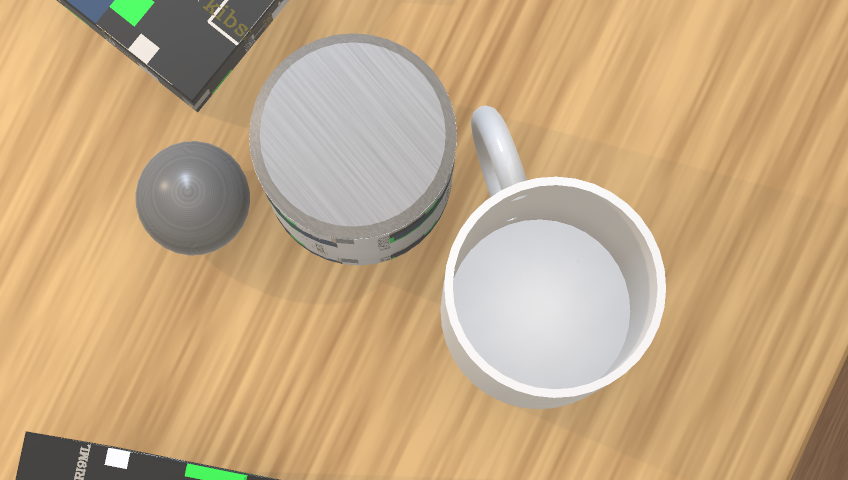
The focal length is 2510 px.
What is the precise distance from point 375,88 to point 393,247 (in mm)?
80

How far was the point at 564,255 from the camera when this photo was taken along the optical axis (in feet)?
3.256

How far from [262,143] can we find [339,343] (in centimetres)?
13.0

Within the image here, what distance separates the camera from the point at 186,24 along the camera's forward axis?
3.213 feet

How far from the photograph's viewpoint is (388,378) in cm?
99.1

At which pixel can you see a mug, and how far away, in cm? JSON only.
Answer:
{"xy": [547, 282], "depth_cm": 99.1}

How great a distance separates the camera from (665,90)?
100.4 centimetres

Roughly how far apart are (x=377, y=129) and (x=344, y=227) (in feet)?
0.121

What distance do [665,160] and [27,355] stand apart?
0.868 ft

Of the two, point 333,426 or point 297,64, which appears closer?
point 297,64

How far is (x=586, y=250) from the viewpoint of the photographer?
99.3 cm

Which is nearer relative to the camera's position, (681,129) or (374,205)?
(374,205)

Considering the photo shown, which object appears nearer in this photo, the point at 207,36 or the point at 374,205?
the point at 374,205

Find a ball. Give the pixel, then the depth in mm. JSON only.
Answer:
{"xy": [192, 198], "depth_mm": 954}

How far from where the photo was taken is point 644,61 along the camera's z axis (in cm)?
100.5

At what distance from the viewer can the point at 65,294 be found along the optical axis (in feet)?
3.261

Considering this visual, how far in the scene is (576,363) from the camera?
0.988 metres

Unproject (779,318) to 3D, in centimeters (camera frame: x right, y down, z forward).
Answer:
(14.1, 3.1, 99.5)

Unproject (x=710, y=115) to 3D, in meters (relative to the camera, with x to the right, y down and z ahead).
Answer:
(0.114, -0.050, 1.003)
